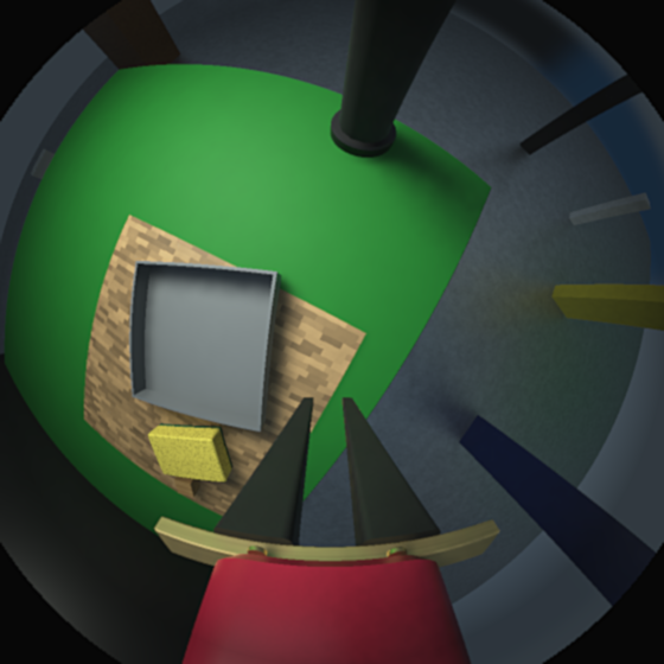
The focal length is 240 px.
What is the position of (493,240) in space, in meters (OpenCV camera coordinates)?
(1.005, -0.571, 1.211)

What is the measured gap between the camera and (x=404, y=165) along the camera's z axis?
27.1 cm

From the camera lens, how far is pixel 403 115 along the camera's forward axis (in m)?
1.083

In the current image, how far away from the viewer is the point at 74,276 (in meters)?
0.255

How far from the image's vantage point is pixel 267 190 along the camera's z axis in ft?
0.874

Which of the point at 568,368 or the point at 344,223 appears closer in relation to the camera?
the point at 344,223

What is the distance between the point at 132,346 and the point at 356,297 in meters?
0.302

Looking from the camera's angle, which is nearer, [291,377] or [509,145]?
[291,377]

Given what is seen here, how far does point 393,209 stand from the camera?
0.912 feet

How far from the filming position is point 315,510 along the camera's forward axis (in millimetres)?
1363

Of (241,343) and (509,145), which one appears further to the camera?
(509,145)

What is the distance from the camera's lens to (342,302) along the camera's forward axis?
0.948ft

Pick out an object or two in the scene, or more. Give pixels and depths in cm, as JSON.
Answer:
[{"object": "tray", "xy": [203, 339], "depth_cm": 28.0}, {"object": "cube", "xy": [187, 485], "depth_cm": 27.6}, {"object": "sponge", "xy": [191, 451], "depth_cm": 26.1}]

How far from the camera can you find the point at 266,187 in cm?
26.6

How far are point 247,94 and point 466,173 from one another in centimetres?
36.8

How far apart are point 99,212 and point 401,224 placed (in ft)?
1.627

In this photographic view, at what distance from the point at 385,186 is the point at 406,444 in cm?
141.9

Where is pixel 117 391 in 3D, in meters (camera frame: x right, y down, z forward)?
(-0.351, 0.098, 0.283)
